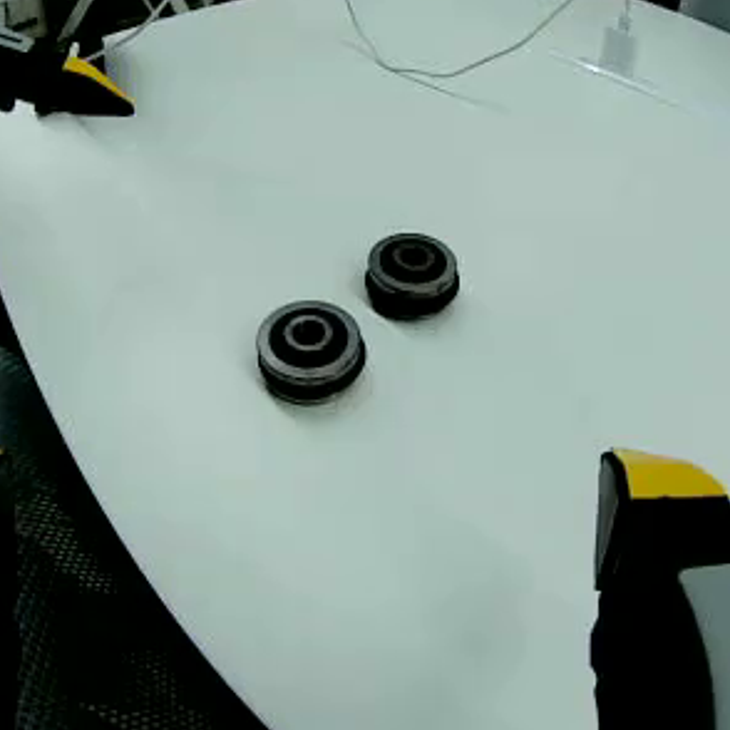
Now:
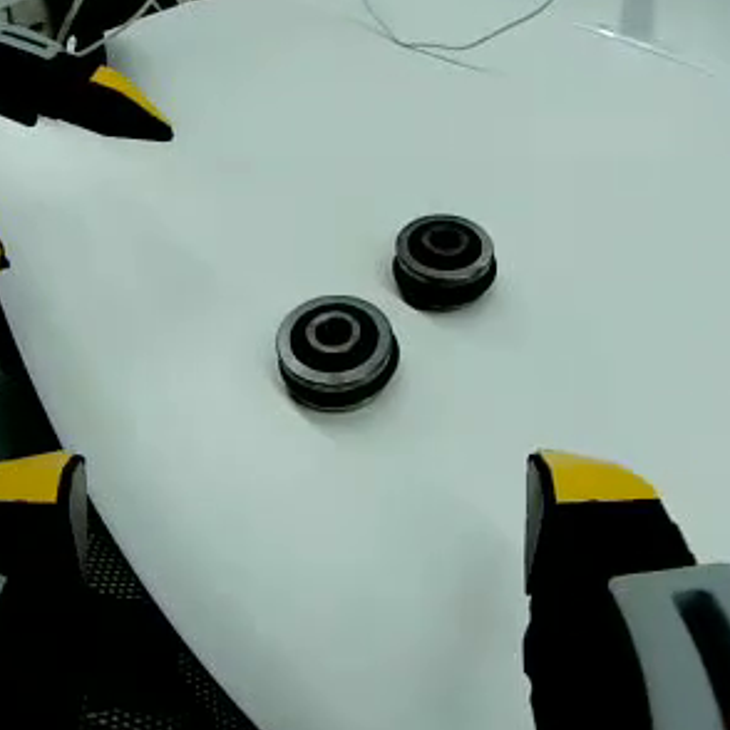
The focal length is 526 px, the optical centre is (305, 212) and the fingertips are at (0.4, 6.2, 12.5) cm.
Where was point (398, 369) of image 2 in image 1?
[364, 369]
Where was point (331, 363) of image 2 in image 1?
[305, 360]
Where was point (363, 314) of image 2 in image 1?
[335, 318]
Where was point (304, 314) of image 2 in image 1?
[282, 316]
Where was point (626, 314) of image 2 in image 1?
[583, 330]
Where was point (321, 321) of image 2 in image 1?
[297, 323]
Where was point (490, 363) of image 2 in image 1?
[457, 368]
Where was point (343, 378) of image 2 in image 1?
[315, 374]
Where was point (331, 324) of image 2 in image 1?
[306, 325]
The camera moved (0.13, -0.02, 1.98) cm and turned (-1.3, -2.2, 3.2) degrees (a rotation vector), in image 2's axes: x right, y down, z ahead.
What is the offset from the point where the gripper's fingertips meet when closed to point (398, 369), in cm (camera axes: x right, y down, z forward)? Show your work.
Match in image 1: (364, 369)
Lens distortion: small
Without the rotation = (364, 369) rotated by (1.3, 2.2, -3.2) degrees = (392, 353)
Disparity in y = 353 − 369 = -16 px
Pixels from centre = 353 − 212 = 141 px
Depth = (focal length × move down − pixels from centre × move ahead) / disparity = (526 × (-0.02) − 141 × 1.98) / (-16) = (-10.52 − 279.18) / (-16) = -289.7 / (-16) = 18.1 cm
Right of the camera ≈ 3.3 cm
Down from the camera ≈ 5.6 cm
Offset = (right, down, depth) − fingertips = (3.3, 5.6, 18.1) − (0.4, 6.2, 12.5) = (2.9, -0.6, 5.6) cm
Between the fingers? no
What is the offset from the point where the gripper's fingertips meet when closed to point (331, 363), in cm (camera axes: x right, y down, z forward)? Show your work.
Match in image 1: (305, 360)
Lens distortion: small
Without the rotation = (305, 360) rotated by (1.3, 2.2, -3.2) degrees = (333, 347)
Disparity in y = 347 − 363 = -16 px
Pixels from centre = 347 − 212 = 135 px
Depth = (focal length × move down − pixels from centre × move ahead) / disparity = (526 × (-0.02) − 135 × 1.98) / (-16) = (-10.52 − 267.3) / (-16) = -277.82 / (-16) = 17.4 cm
Right of the camera ≈ 0.9 cm
Down from the camera ≈ 5.2 cm
Offset = (right, down, depth) − fingertips = (0.9, 5.2, 17.4) − (0.4, 6.2, 12.5) = (0.5, -1.0, 4.9) cm
Between the fingers? no
